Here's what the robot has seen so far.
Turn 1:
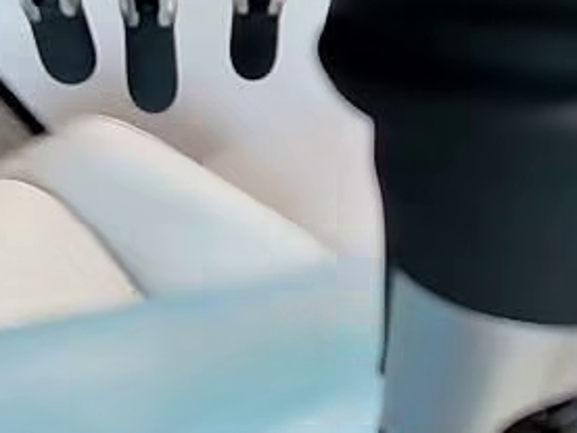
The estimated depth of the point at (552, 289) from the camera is 2.3 inches.
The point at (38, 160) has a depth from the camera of 32.1 inches.
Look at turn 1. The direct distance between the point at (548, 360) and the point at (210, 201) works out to 33.9 inches.
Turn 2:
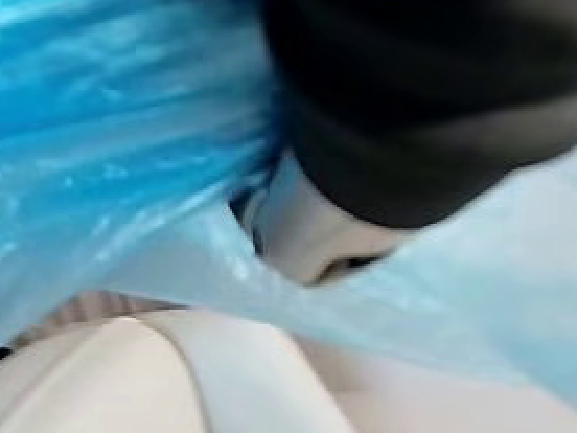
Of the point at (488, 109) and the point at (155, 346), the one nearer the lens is the point at (488, 109).
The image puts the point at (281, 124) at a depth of 3.7 inches.
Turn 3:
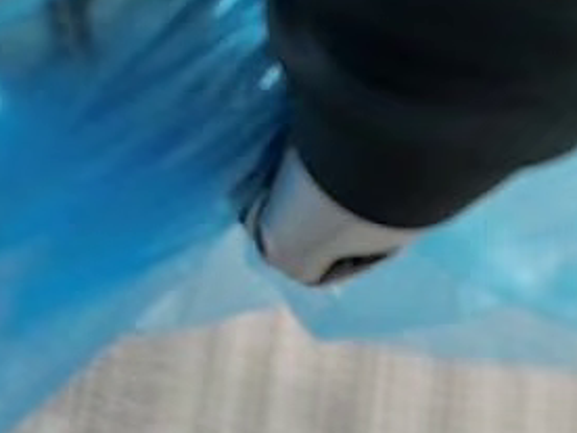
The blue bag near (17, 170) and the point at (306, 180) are 1.7 inches apart.
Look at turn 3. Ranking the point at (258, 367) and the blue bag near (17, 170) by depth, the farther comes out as the point at (258, 367).
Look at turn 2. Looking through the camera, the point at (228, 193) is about 4.3 inches away.
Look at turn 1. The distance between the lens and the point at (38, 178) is 31.9 inches.
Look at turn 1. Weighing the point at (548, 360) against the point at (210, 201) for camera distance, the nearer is the point at (548, 360).
